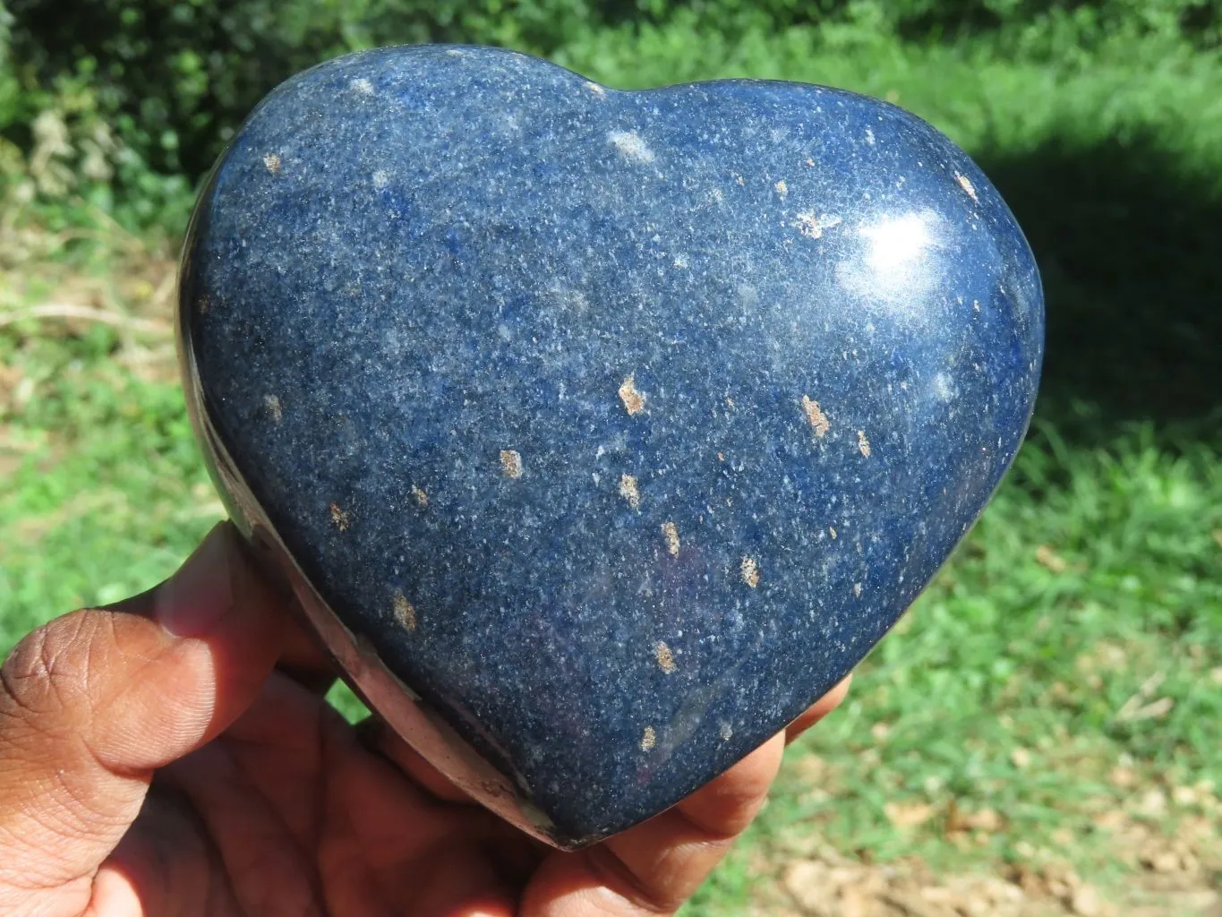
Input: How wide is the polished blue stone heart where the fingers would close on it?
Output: Close to 10.3 cm.
